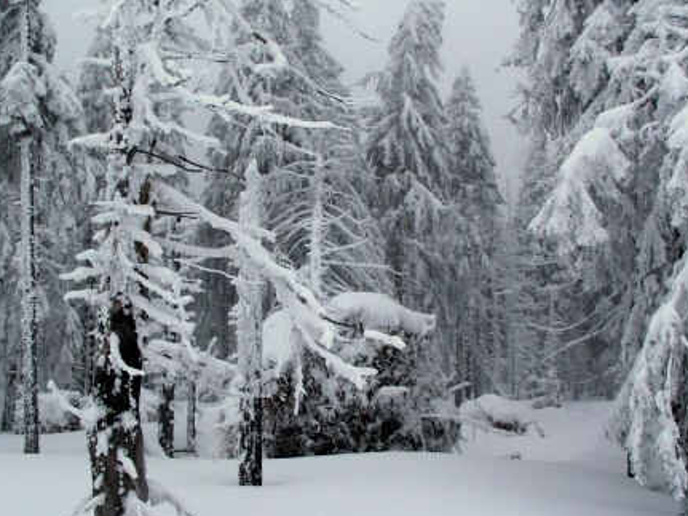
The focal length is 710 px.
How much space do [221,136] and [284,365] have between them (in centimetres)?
1122

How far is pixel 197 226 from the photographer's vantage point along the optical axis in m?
23.8

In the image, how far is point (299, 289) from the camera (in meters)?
6.14

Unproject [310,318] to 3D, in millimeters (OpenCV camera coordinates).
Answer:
(-292, 524, 6102)

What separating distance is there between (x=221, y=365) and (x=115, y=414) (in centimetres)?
110

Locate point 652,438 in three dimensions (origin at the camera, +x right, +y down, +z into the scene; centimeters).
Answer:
(426, 250, 993)

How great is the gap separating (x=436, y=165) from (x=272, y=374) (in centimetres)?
1304

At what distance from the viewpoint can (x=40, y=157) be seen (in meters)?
18.1

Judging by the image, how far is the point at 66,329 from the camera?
26972 mm

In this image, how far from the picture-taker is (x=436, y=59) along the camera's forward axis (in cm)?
2607

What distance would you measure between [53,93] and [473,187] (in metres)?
19.0

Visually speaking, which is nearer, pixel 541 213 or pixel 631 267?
pixel 541 213

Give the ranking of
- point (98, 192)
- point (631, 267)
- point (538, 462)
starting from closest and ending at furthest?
point (631, 267) → point (538, 462) → point (98, 192)

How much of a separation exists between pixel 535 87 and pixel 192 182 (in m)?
19.7

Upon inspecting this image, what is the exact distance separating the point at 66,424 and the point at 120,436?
20.5m

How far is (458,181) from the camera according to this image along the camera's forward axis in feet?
102

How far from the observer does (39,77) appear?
16931 mm

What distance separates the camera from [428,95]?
26.0m

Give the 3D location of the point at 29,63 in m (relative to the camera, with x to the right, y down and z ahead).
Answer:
(-7.82, -4.84, 17.32)

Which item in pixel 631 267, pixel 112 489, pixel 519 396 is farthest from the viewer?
pixel 519 396

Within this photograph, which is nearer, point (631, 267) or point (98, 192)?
point (631, 267)

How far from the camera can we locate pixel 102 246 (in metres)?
6.68
